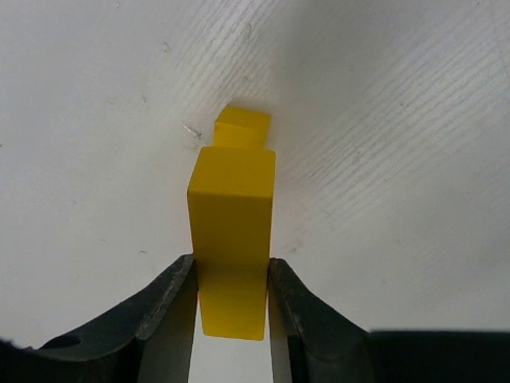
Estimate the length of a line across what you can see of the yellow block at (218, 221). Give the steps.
Actual size ≈ 2.5 cm
Endpoints: (190, 220), (270, 225)
Size in the image = √((270 - 190)² + (225 - 220)²) = 80 px
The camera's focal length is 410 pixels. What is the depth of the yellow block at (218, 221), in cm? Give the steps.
Distance from the camera = focal length · actual size / size in the image = 410 · 2.5 / 80 = 12.8 cm
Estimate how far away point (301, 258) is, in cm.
25.8
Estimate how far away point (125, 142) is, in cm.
23.4
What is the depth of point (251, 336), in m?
0.17
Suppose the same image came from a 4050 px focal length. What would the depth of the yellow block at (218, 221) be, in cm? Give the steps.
Distance from the camera = focal length · actual size / size in the image = 4050 · 2.5 / 80 = 126.6 cm
